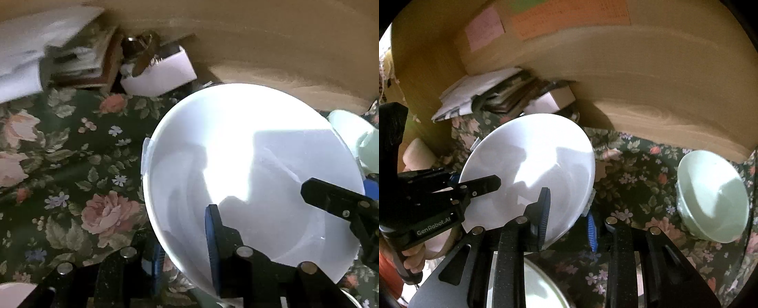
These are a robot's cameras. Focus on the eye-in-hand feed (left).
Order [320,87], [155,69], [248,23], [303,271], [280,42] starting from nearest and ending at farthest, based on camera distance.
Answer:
[303,271] < [155,69] < [248,23] < [280,42] < [320,87]

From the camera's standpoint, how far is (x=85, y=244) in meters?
0.165

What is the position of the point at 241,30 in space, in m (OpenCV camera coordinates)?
(0.066, -0.157, 0.229)

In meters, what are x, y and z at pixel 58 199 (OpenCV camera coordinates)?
(-0.136, 0.046, 0.186)

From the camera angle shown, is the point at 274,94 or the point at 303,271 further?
the point at 274,94

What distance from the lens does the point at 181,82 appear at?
0.671 ft

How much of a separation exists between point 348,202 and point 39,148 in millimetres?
232

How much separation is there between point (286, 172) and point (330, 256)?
0.076 metres

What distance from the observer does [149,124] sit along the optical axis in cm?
19.0

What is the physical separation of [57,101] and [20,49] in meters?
0.054

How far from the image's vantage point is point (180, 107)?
0.403 ft

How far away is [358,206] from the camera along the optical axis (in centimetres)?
8.8

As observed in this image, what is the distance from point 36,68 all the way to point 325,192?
19.9cm

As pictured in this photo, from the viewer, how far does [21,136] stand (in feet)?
0.441

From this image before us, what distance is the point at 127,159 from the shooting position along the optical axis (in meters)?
0.227

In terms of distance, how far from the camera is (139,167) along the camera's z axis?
0.223 meters

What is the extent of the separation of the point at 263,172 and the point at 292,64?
21.3 centimetres

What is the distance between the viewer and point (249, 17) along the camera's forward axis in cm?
21.5

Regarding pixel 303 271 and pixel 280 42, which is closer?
pixel 303 271

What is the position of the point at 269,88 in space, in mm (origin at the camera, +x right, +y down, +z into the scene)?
(60, -49, 145)

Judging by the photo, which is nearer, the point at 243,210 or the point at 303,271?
the point at 303,271

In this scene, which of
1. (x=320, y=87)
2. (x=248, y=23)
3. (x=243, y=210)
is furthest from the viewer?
(x=320, y=87)

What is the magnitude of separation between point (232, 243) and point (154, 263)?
0.034 m
